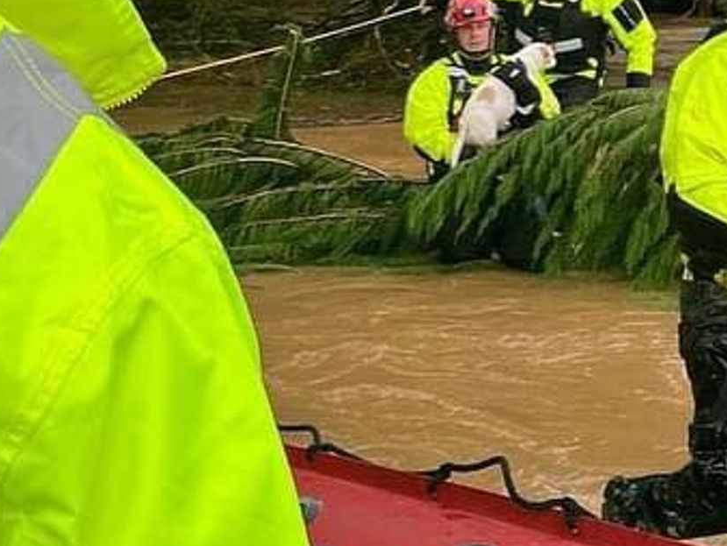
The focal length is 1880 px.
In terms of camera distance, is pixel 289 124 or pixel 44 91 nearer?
pixel 44 91

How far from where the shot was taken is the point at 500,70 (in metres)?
8.07

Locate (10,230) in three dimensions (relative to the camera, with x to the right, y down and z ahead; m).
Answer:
(-0.18, -0.02, 0.96)

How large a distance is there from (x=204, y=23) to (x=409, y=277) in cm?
761

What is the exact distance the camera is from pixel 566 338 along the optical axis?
22.7ft

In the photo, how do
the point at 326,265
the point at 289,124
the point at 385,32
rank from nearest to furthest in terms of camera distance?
the point at 326,265 → the point at 289,124 → the point at 385,32

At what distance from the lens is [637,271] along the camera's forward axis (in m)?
7.23

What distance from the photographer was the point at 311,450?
11.9 ft

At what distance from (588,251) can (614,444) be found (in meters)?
1.78

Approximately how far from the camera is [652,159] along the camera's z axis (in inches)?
272

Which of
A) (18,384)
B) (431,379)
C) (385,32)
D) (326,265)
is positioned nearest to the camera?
(18,384)

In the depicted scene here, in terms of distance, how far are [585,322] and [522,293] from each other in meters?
0.53

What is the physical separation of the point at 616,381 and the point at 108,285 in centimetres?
552

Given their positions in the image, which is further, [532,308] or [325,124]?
[325,124]

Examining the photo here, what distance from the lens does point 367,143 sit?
11.8 metres

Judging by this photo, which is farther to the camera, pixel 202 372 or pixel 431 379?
pixel 431 379

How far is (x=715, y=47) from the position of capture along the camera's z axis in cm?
372

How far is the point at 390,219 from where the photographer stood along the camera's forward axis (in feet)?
26.2

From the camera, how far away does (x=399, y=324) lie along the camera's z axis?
23.8 feet

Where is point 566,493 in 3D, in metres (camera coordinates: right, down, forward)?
(0.58, 0.63, 5.28)

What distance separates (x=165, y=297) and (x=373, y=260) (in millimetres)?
7048

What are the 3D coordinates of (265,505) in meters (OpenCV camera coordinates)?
(-0.05, 0.12, 1.00)

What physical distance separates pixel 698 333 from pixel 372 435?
2300mm
